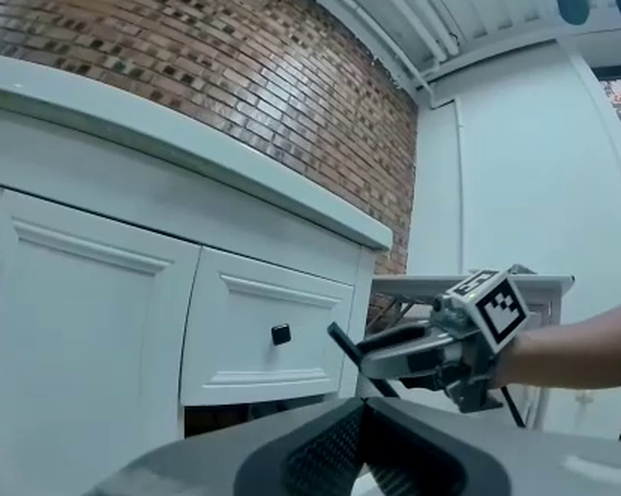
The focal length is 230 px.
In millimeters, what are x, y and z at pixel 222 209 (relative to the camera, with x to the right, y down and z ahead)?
(-128, -58, 332)

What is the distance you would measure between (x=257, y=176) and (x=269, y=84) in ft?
2.738

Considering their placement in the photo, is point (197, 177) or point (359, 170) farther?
point (359, 170)

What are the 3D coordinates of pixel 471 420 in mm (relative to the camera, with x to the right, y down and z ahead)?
(56, 62, 54)

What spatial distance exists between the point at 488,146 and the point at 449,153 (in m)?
0.255

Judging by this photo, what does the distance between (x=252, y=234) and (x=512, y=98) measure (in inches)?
69.90

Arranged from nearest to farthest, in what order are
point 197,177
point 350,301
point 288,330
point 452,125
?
point 197,177
point 288,330
point 350,301
point 452,125

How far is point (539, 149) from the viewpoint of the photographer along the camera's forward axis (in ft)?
2.677

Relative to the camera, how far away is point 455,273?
3.379 ft

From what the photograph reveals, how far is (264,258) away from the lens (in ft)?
1.182

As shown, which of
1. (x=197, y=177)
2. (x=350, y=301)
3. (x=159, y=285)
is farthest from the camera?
(x=350, y=301)

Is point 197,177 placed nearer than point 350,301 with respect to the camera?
Yes

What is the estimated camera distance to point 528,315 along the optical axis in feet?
0.534

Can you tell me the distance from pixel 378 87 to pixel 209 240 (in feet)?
5.149

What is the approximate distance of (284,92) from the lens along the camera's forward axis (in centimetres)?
93.2

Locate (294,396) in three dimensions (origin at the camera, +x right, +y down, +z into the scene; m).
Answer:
(-0.036, 0.258, 0.350)

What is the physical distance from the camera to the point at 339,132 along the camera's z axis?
109.1 cm

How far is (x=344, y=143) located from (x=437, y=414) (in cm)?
119.9

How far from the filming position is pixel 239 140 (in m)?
0.817

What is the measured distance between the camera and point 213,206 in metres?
0.325

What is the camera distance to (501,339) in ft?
0.527

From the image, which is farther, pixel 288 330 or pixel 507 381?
pixel 288 330

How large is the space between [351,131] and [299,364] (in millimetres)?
1151
